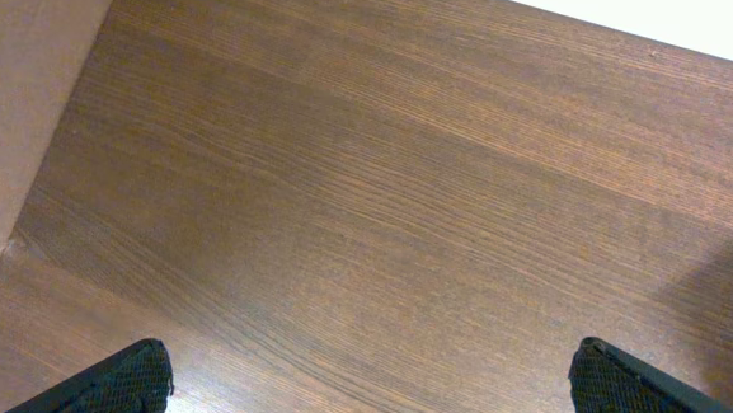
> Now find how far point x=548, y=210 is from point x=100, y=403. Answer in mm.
376 millimeters
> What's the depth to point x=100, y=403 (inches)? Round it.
3 inches
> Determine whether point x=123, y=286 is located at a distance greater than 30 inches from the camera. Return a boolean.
False
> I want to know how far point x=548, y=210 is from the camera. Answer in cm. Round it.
38 centimeters
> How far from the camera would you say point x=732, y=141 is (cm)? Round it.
36 centimeters
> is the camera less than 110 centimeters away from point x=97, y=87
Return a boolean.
True
